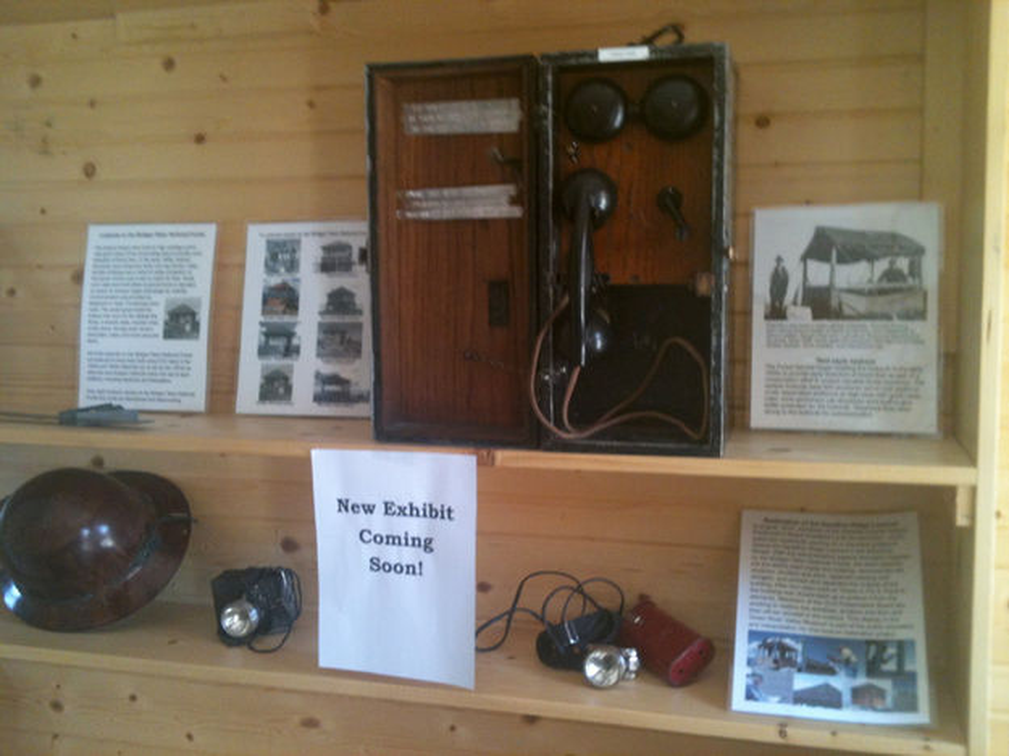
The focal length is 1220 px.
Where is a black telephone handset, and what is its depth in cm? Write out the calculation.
Position in the image: (581, 264)
Edge pixels: (586, 168), (586, 364)
Size in the image = 364 − 168 = 196 px
Actual size ≈ 22.7 cm
Depth = focal length × actual size ÷ size in the image = 1220 × 22.7 ÷ 196 = 141.3 cm
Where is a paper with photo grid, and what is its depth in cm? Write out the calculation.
Position in the image: (305, 320)
Edge pixels: (302, 414), (309, 223)
Size in the image = √((309 − 302)² + (414 − 223)²) = 191 px
Actual size ≈ 27.1 cm
Depth = focal length × actual size ÷ size in the image = 1220 × 27.1 ÷ 191 = 173.1 cm
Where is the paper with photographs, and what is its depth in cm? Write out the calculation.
Position in the image: (846, 319)
Edge pixels: (841, 430), (851, 205)
Size in the image = √((851 − 841)² + (430 − 205)²) = 225 px
Actual size ≈ 28.2 cm
Depth = focal length × actual size ÷ size in the image = 1220 × 28.2 ÷ 225 = 152.9 cm
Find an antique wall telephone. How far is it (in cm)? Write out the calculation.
Position in the image: (551, 249)
Edge pixels: (544, 446), (557, 55)
Size in the image = √((557 − 544)² + (446 − 55)²) = 391 px
Actual size ≈ 46.9 cm
Depth = focal length × actual size ÷ size in the image = 1220 × 46.9 ÷ 391 = 146.3 cm
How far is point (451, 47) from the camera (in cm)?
165.9
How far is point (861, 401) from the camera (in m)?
1.526
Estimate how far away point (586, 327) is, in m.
1.430
